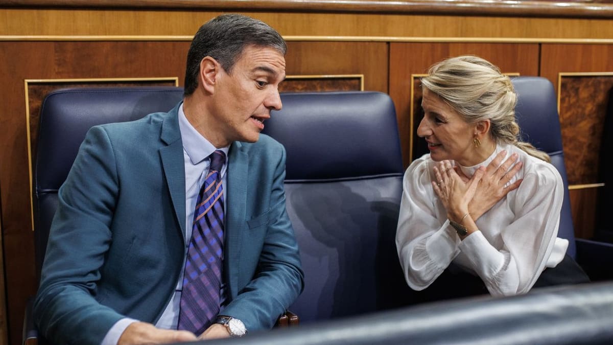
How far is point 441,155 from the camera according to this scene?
1.67m

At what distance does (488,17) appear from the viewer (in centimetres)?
218

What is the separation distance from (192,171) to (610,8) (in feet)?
5.68

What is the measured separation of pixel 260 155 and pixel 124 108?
1.18ft

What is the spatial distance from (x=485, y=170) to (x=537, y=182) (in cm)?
13

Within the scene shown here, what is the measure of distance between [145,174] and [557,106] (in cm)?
157

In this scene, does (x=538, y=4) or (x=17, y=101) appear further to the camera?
(x=538, y=4)

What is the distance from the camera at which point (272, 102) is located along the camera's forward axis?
4.76 feet

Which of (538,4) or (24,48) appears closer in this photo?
(24,48)

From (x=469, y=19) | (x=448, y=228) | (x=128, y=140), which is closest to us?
(x=128, y=140)

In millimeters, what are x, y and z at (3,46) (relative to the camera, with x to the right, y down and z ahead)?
(-796, -330, 1661)

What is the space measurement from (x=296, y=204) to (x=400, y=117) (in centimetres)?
56

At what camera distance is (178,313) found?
1.39 metres

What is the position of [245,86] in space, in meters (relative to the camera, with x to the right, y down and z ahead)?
(-0.14, -0.19, 1.42)

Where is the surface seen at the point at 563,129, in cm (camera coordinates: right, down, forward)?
(94, -16, 231)

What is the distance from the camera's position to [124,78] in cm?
178

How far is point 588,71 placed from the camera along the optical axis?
7.61ft

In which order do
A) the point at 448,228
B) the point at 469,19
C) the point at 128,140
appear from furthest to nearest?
the point at 469,19 → the point at 448,228 → the point at 128,140

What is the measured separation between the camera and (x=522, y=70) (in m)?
2.25

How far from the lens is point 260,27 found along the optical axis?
1406 millimetres

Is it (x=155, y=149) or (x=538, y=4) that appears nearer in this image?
(x=155, y=149)

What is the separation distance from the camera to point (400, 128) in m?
2.12

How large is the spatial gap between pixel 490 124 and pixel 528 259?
1.16ft
